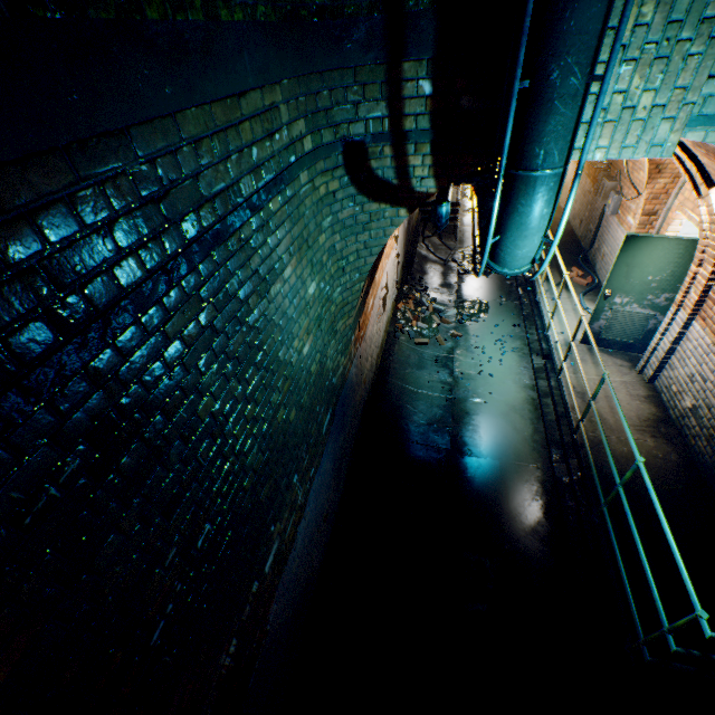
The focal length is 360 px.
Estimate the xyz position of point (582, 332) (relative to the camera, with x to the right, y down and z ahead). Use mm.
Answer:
(4373, -488, 6945)

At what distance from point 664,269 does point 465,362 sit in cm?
371

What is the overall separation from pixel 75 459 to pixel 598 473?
566 centimetres

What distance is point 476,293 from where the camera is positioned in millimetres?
10031

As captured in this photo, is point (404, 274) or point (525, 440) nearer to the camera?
point (525, 440)

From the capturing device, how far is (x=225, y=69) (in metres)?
1.70

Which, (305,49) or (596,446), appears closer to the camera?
(305,49)

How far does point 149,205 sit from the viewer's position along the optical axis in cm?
137

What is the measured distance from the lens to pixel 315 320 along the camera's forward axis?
10.8 ft

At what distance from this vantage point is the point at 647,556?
4.03 metres

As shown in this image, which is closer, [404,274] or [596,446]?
[596,446]

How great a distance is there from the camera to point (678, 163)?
175 inches

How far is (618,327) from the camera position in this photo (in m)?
6.21

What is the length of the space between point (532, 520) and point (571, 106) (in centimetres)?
525

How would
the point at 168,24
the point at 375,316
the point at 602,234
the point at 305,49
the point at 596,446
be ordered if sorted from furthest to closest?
the point at 602,234 → the point at 375,316 → the point at 596,446 → the point at 305,49 → the point at 168,24

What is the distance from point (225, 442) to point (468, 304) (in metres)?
8.54

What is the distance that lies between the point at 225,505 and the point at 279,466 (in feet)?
2.40

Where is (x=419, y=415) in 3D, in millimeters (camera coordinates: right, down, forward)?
(1179, 1094, 6797)

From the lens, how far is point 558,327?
7.11 m

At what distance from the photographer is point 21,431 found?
1004mm

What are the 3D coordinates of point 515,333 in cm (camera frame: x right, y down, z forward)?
(381, -58, 861)

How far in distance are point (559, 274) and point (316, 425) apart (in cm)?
772

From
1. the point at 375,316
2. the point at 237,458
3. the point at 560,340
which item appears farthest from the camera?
the point at 560,340
